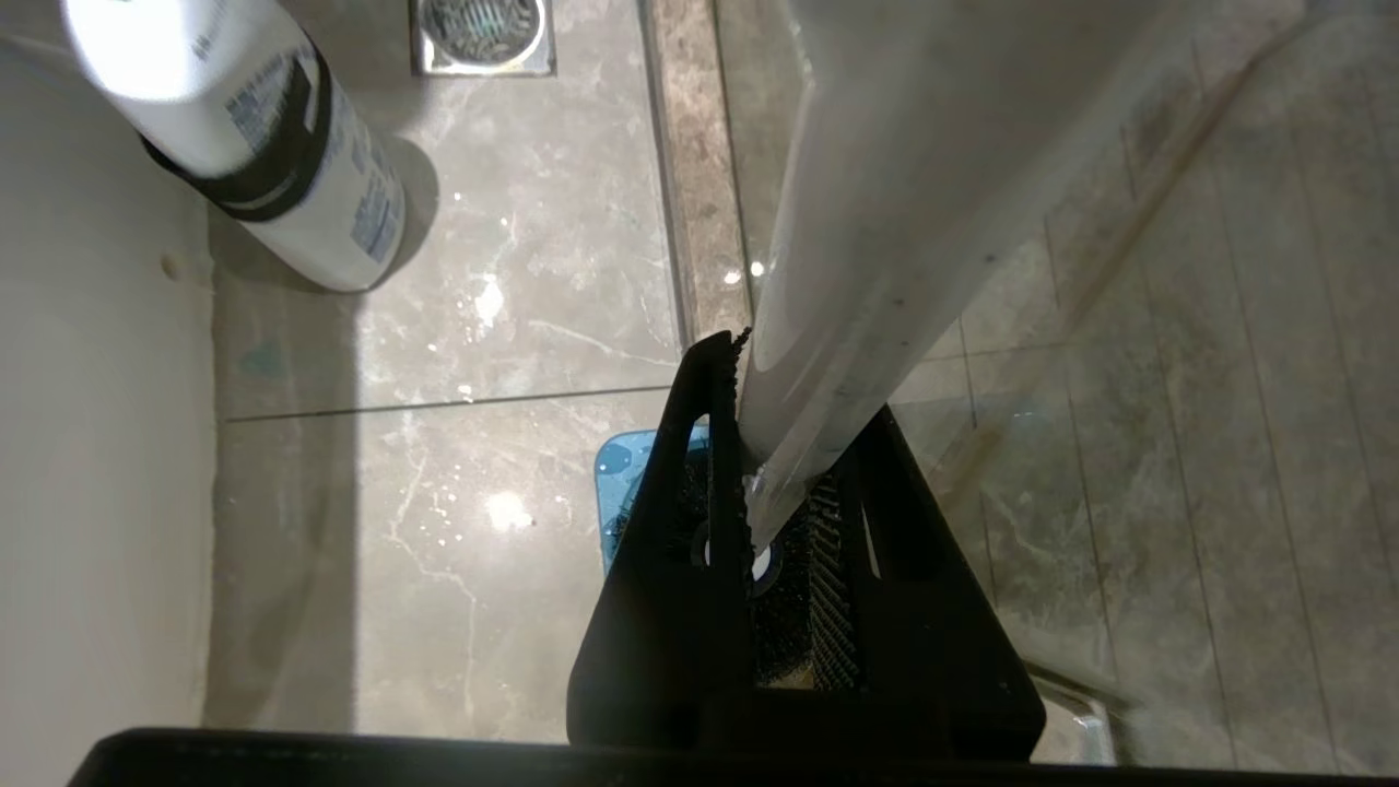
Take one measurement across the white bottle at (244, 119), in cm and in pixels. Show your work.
Actual size: about 8.4 cm
Endpoints: (180, 174), (318, 57)
Size in pixels = sqrt((318 - 180)^2 + (174 - 57)^2) = 181 px
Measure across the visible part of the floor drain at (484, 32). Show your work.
Actual size: about 7.9 cm
Endpoints: (428, 32), (538, 32)
Size in pixels = 538 - 428 = 110 px
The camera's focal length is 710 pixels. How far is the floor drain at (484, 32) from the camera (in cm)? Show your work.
Distance = focal length * actual size / size in pixels = 710 * 7.9 / 110 = 51.0 cm
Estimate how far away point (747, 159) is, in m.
0.498
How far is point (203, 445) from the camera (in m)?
0.437
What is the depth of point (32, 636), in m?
0.306
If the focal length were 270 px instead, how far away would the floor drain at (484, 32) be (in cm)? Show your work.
Distance = focal length * actual size / size in pixels = 270 * 7.9 / 110 = 19.4 cm
